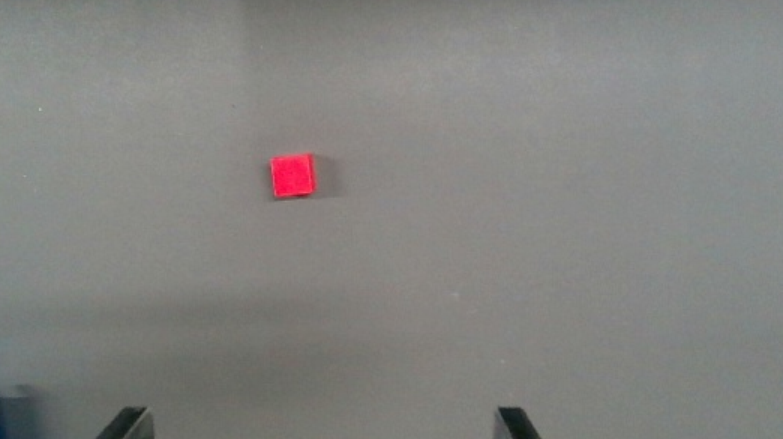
estimated width of the red cube at (294, 179) = 39 millimetres
depth reading for the red cube at (294, 179) = 542 millimetres
